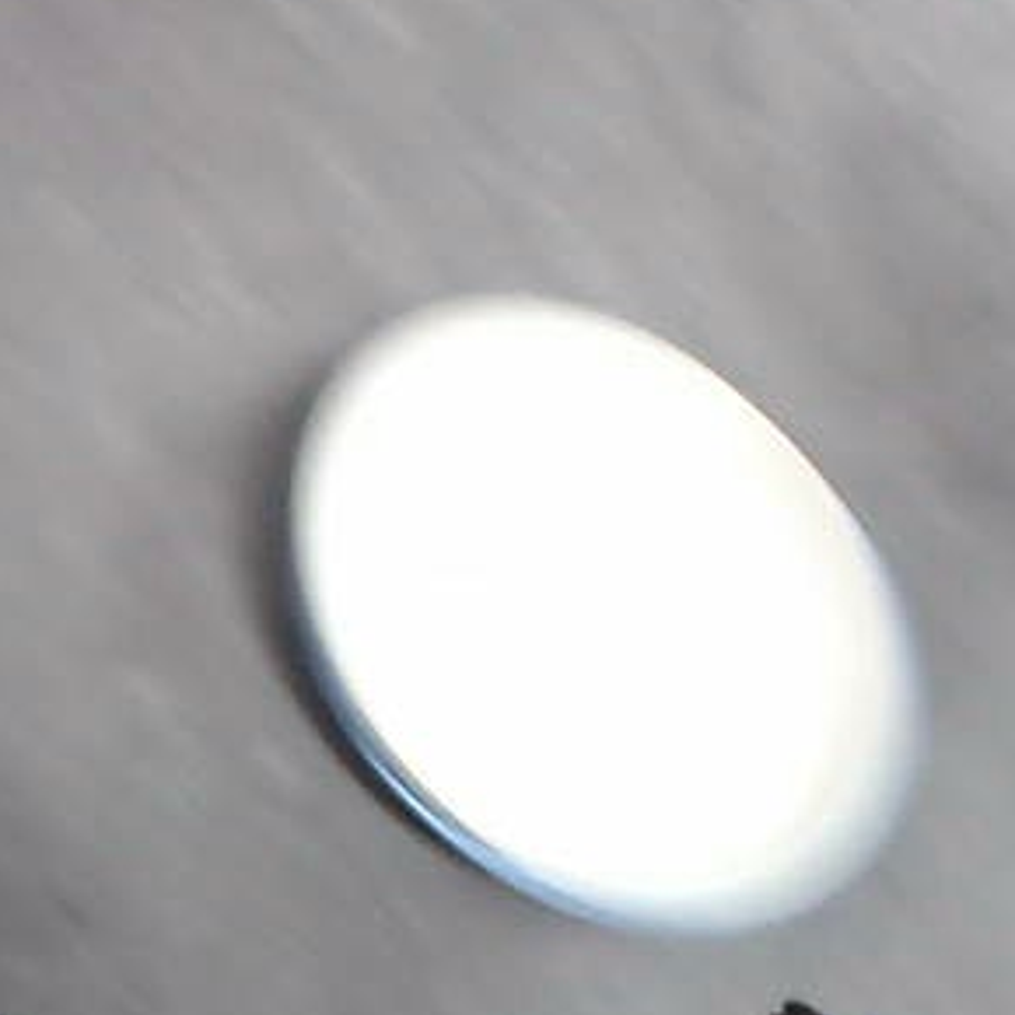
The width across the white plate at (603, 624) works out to 222 millimetres.
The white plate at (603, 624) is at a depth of 502 millimetres.
